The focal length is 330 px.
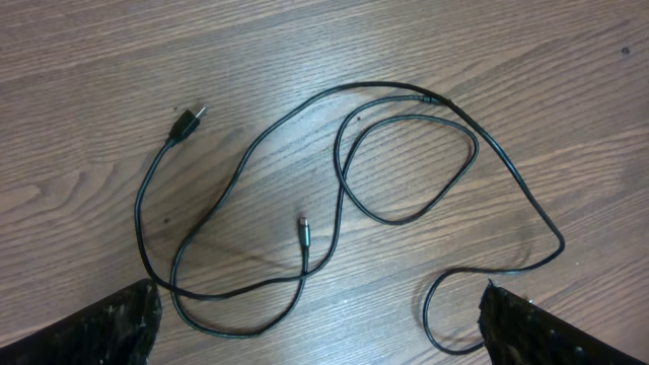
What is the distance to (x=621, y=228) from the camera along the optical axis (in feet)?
1.307

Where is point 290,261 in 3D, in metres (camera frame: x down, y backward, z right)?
(0.079, -0.337, -0.036)

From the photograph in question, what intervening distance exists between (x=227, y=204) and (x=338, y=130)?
5.15 inches

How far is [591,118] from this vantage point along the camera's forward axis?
0.376 meters

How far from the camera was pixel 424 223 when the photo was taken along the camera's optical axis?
1.168ft

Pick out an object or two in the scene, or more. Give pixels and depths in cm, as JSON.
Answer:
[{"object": "plug", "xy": [185, 124], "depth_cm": 29.7}]

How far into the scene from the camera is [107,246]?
0.307m

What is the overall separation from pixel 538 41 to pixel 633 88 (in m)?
0.136

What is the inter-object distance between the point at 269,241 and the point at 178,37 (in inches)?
8.27

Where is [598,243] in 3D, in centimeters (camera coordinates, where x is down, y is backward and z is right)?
(7.4, -39.6, 33.1)

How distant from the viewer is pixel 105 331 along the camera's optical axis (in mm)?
72

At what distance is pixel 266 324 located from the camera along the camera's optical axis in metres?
0.339

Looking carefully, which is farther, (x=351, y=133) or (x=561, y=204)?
(x=561, y=204)

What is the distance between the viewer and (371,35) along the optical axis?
12.87 inches

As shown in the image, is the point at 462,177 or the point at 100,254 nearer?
the point at 100,254

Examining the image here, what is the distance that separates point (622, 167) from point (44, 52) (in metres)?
0.615

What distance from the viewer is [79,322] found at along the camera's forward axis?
6.6 centimetres
